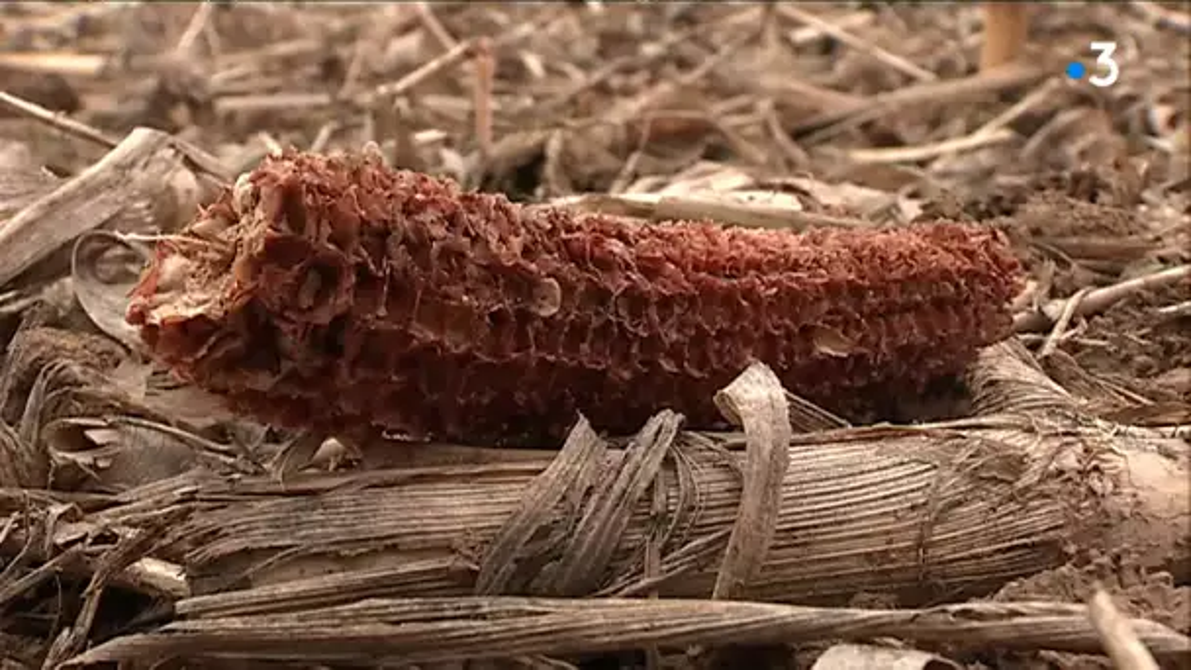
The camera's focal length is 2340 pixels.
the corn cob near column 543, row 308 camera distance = 40.2 centimeters
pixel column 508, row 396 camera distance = 40.7 centimeters
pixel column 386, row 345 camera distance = 39.3 centimeters
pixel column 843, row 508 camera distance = 39.8 centimeters
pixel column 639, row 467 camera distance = 40.0 centimeters
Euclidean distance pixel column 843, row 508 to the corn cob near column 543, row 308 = 6.2 centimeters
